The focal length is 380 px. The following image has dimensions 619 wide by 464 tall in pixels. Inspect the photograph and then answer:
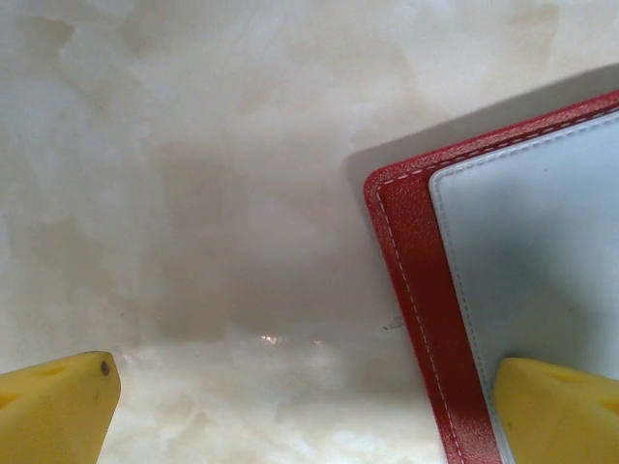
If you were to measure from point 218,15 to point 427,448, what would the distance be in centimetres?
12.2

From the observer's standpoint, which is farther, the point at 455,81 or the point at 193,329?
the point at 193,329

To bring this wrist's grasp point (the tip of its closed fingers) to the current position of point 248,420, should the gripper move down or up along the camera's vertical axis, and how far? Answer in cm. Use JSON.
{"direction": "down", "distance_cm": 1.9}

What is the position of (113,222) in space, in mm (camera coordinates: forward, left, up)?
(99, 49, 3)

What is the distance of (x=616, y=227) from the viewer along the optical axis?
8.2 cm

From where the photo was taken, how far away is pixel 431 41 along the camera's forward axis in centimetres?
8.1

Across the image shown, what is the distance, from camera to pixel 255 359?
10.3 cm

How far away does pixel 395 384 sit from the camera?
0.331 feet

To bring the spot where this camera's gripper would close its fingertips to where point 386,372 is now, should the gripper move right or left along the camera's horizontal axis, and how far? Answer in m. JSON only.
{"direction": "right", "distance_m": 0.021}

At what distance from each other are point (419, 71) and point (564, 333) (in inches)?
2.78

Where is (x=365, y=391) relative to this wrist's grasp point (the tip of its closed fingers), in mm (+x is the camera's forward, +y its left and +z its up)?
(9, -16, -8)

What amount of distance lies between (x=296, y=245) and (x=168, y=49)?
0.179ft

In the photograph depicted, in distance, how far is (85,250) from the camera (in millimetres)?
101

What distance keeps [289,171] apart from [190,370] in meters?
0.06

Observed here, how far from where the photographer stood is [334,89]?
0.09 m

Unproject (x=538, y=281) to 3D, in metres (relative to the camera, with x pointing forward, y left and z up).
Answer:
(0.088, -0.055, -0.011)

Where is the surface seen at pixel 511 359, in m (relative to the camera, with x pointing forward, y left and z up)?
(0.090, -0.049, -0.029)

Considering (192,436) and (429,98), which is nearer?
(429,98)

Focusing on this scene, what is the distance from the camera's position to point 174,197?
9.5 cm

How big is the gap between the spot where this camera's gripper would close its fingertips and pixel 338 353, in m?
0.01

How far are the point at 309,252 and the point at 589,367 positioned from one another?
0.07m

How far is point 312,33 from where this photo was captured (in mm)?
83

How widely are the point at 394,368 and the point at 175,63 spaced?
93 millimetres

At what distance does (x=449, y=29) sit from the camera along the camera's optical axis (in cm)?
8.0
